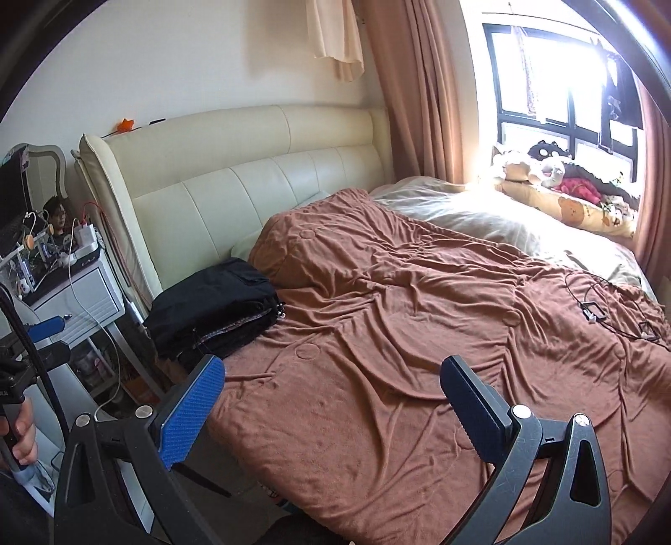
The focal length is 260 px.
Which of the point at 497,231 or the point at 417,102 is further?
the point at 417,102

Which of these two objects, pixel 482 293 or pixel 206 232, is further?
pixel 206 232

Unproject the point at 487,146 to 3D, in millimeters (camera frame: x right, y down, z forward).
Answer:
(918, -805, 1196)

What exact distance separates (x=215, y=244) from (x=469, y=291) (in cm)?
77.0

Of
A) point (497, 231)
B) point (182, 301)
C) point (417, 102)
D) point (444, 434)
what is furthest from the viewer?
point (417, 102)

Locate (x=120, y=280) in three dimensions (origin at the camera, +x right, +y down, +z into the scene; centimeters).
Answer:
(-58.6, -0.8, 56.3)

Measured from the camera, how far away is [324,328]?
548 mm

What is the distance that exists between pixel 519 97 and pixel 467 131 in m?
0.835

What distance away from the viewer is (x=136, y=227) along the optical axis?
1.962ft

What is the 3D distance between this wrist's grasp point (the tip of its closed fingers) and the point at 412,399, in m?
0.331

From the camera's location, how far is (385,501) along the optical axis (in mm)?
251

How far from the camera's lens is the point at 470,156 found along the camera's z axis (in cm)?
112.6

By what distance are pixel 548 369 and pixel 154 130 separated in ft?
3.783

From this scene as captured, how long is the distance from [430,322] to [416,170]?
103.5 centimetres

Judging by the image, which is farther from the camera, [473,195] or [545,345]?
[473,195]

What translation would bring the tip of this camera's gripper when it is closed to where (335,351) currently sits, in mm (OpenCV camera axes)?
(7, 94, 366)

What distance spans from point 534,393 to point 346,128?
1310mm

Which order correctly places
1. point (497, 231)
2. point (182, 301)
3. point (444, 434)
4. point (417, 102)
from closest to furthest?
point (444, 434)
point (182, 301)
point (497, 231)
point (417, 102)

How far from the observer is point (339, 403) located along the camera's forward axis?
0.414 m

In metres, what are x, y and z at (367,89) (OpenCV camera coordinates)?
(0.206, -1.108, 1.203)

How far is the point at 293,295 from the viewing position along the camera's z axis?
0.656m

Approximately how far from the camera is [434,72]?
0.907 m

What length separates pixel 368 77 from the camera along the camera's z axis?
1.141 meters

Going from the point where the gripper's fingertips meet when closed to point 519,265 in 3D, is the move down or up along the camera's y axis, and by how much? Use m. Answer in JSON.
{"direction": "up", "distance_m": 0.088}

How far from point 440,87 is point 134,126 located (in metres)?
1.292

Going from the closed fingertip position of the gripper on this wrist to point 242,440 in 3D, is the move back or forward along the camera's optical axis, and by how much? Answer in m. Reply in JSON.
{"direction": "forward", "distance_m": 0.200}

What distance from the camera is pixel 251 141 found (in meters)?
0.846
